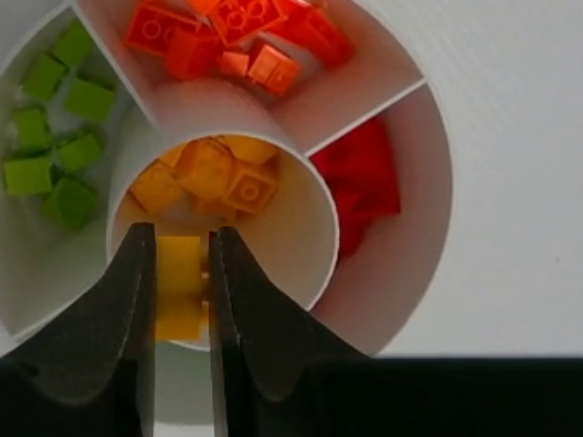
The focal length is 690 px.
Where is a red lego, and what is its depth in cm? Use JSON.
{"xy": [155, 23], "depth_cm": 23.8}
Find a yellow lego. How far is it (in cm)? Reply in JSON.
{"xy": [206, 164], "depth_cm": 23.8}
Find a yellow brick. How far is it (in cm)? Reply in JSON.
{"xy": [251, 154], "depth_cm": 23.4}
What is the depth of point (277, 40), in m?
0.250
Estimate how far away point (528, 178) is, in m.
0.311
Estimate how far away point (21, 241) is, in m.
0.241
